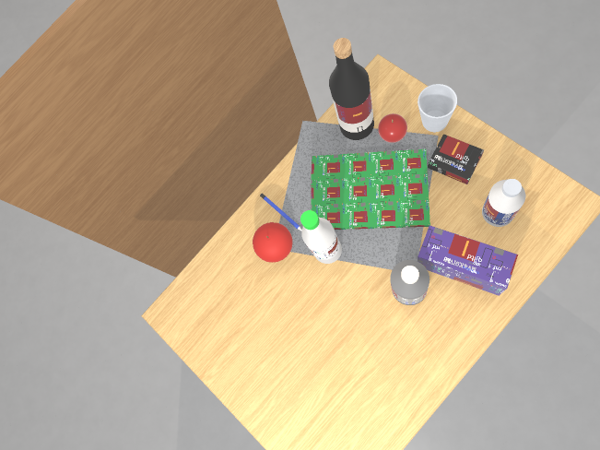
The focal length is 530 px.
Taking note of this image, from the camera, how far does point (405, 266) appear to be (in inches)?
37.68

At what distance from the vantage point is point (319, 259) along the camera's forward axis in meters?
1.090

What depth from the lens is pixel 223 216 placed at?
78.56 inches

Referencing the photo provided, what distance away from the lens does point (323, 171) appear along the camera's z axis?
1.159 meters

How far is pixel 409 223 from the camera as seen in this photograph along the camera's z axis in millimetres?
1094

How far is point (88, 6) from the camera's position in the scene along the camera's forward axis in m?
0.991

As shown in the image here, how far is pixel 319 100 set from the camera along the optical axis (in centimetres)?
226.3

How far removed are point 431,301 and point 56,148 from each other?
33.92 inches

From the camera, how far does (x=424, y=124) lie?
3.711 feet

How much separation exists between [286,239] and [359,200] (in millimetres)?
180

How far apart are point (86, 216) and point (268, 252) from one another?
0.592m

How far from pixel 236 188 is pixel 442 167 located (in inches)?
38.84

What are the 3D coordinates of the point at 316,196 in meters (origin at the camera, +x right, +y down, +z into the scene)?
(0.036, -0.060, 1.146)

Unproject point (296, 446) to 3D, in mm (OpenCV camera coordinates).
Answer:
(-7, 424, 1029)

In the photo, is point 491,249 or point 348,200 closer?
point 491,249

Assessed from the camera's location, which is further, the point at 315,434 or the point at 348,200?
the point at 348,200

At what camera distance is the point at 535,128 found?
2060 millimetres

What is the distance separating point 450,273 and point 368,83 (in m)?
0.389

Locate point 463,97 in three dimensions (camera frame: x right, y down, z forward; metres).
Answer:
(0.652, -0.511, 2.148)

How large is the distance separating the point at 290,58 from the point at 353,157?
637 mm
